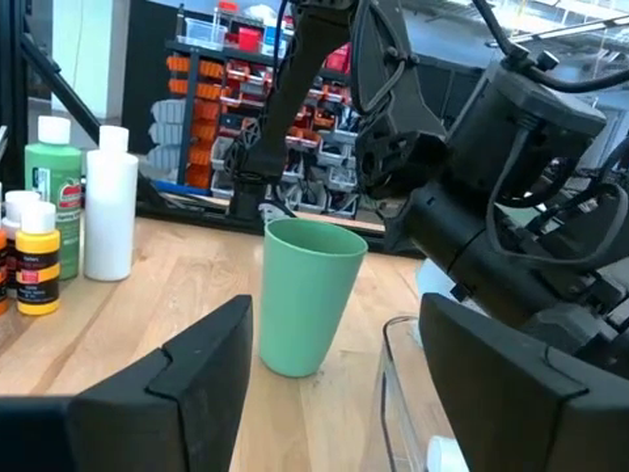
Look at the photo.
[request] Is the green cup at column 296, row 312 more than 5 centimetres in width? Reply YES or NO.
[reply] YES
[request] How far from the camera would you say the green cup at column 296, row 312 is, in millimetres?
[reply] approx. 341 millimetres
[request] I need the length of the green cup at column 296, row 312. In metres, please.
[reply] approx. 0.135 metres
